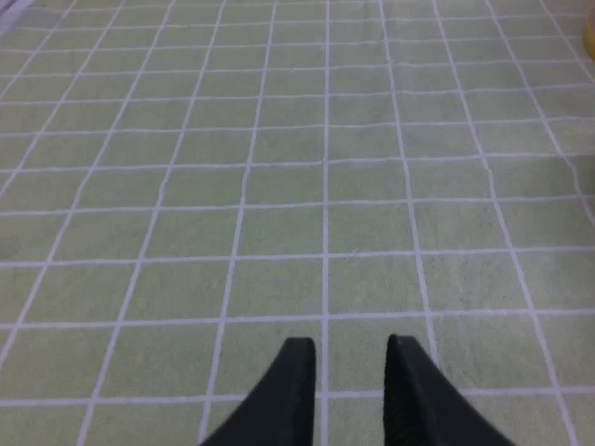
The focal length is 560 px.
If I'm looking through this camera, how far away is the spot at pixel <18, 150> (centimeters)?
approximately 38.2 cm
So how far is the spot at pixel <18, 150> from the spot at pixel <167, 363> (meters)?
approximately 0.212 m
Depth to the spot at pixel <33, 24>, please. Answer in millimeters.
approximately 530 mm
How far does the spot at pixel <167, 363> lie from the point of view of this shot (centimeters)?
approximately 25.2 cm
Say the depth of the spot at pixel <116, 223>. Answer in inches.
approximately 12.7 in
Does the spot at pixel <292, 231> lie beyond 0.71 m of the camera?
nope
